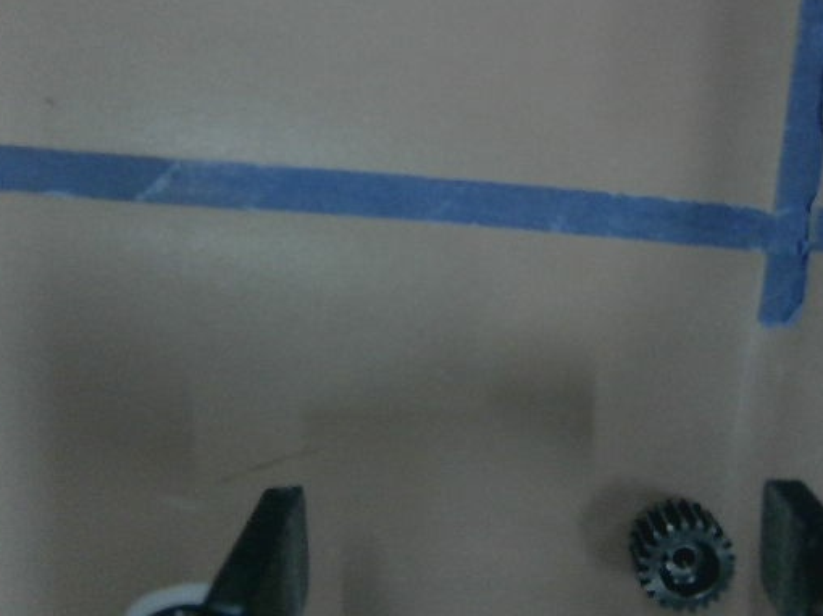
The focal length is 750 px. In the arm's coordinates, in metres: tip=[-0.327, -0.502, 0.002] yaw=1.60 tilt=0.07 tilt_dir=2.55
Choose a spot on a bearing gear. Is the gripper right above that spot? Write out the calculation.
Bearing gear: at (683, 555)
Going straight down, the gripper lands at: (523, 480)
Gap right in the picture ≈ 0.035 m
Gap up in the picture ≈ -0.018 m
Picture right, in the arm's axes = (cos(yaw), sin(yaw)) = (cos(1.60), sin(1.60)) = (-0.029, 1.000)
Picture up, in the arm's axes = (-sin(yaw), cos(yaw)) = (-1.000, -0.029)
Move = gap right × picture right + gap up × picture up = 0.035 × (-0.029, 1.000) + (-0.018) × (-1.000, -0.029) = (0.017, 0.036) m
Target = tip + move = (-0.327, -0.502) + (0.017, 0.036) = (-0.310, -0.466) m
Distance to move = √(0.017² + 0.036²) = 0.040 m
Lined up (within 0.02 m)? 0.040 ≥ 0.02, so no
